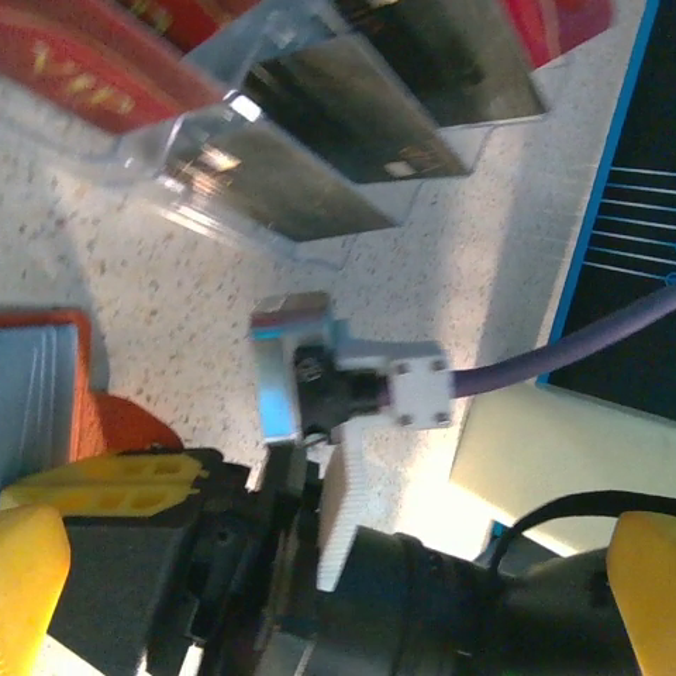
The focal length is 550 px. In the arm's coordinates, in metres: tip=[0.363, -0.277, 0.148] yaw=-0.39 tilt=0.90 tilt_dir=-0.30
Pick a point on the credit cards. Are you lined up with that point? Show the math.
Credit cards: at (441, 78)
Going straight down, the gripper lands at: (9, 343)
Gap right in the image ≈ 0.124 m
Gap up in the image ≈ 0.076 m
Image right, in the arm's axes = (cos(yaw), sin(yaw)) = (cos(-0.39), sin(-0.39)) = (0.925, -0.380)
Image up, in the arm's axes = (-sin(yaw), cos(yaw)) = (0.380, 0.925)
Move = gap right × image right + gap up × image up = 0.124 × (0.925, -0.380) + 0.076 × (0.380, 0.925) = (0.144, 0.023) m
New position = tip + move = (0.363, -0.277) + (0.144, 0.023) = (0.507, -0.254) m
Length of the move = √(0.144² + 0.023²) = 0.146 m
Lined up (within 0.02 m)? 0.146 ≥ 0.02, so no
